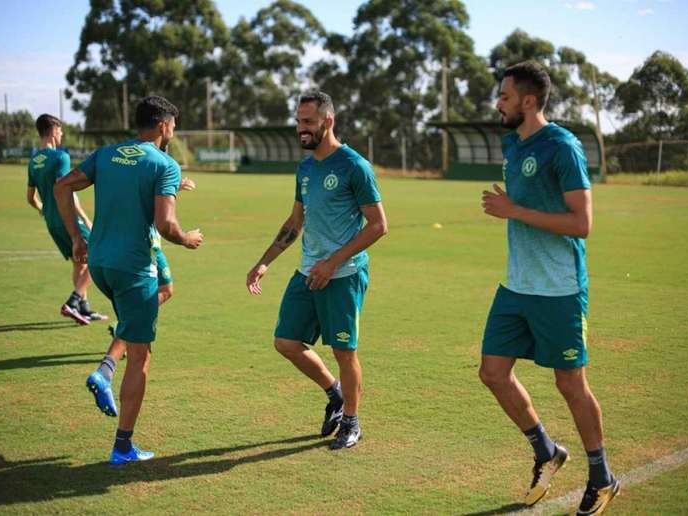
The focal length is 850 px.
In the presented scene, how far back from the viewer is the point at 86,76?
235 ft

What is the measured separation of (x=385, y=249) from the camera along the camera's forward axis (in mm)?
15312

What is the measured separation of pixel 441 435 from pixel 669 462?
1403 mm

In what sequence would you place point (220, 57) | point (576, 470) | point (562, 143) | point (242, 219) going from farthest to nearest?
point (220, 57) → point (242, 219) → point (576, 470) → point (562, 143)

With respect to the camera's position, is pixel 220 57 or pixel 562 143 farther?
pixel 220 57

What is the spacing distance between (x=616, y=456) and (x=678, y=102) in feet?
170

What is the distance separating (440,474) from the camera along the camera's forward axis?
16.2ft

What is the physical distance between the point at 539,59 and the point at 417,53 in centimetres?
880

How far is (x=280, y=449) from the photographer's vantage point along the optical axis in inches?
212

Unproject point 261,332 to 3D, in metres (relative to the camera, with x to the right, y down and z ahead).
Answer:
(-0.84, 0.76, 8.68)

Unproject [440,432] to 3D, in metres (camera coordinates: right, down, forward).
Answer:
(0.64, 1.16, 5.64)

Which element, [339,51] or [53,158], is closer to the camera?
[53,158]

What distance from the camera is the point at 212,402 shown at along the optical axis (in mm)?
6376

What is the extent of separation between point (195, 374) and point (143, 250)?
219 cm

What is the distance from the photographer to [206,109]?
72.6 meters

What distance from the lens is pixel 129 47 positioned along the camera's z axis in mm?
68771

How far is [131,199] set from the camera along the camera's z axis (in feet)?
16.7

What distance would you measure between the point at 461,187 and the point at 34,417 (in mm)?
33871

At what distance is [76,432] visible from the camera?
5.71 metres

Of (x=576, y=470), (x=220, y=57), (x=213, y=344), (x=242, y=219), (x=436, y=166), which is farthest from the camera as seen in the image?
(x=220, y=57)

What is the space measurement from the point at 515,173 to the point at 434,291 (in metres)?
6.62

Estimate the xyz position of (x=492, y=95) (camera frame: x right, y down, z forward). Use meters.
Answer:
(10.90, -11.93, 62.27)
